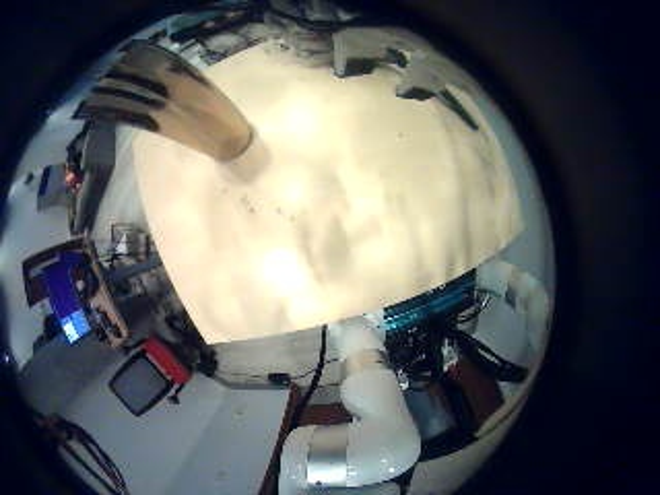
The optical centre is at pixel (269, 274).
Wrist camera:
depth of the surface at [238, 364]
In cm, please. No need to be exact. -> 154 cm
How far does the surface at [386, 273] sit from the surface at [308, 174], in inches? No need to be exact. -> 9 in
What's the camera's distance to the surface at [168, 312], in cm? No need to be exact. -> 155 cm
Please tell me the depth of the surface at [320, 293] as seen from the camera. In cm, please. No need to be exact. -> 30 cm
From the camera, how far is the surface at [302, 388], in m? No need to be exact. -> 1.44 m
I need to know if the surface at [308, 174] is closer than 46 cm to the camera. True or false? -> true
